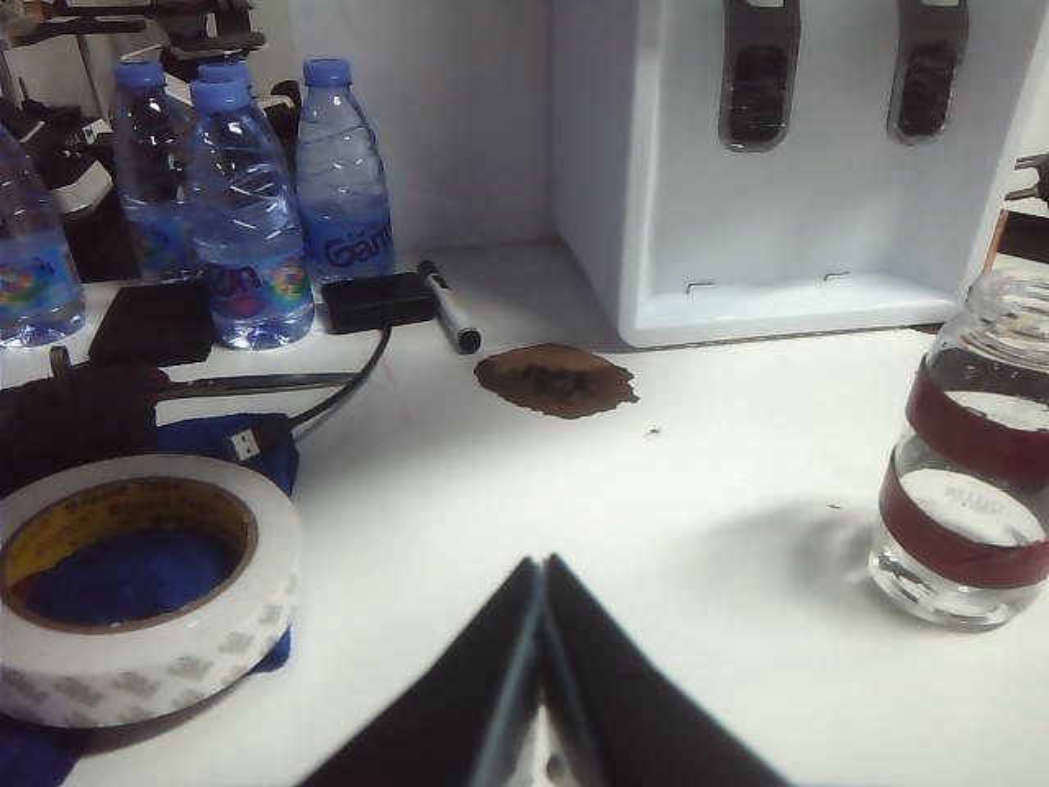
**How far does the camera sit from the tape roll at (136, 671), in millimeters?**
254 mm

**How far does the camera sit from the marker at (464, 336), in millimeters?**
499 mm

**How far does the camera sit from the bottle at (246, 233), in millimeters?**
478 mm

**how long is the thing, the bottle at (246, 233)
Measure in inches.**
6.5 in

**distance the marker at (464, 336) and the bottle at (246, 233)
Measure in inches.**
6.0 in

